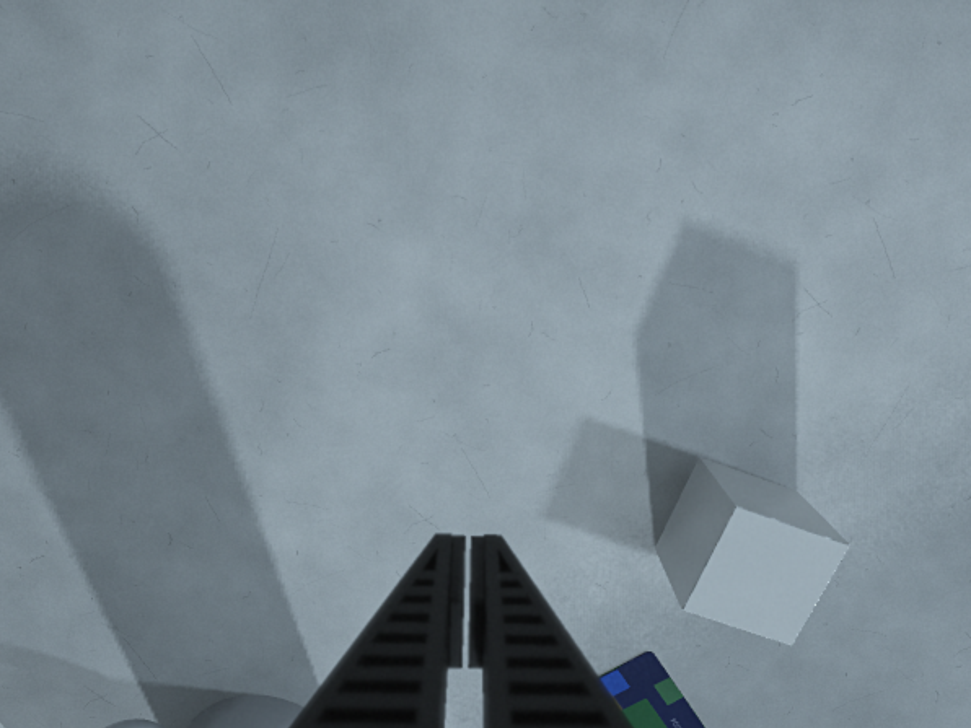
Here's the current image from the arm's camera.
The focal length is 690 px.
**Question:** Along the viewing direction, how far away is the card at [667, 722]? (in centimeters) Answer in JSON.
**Answer:** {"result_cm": 31.5}

**Question:** Pixel [616, 399] closer than 30 cm to the fingertips? Answer in JSON.
**Answer:** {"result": true}

**Question:** Current distance from fingertips to the cube at [748, 552]? (in centimeters) Answer in JSON.
**Answer:** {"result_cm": 14.8}

**Question:** Compute the distance between the fingertips and pixel [456, 337]. (in centimeters) Answer in JSON.
**Answer:** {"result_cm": 14.5}

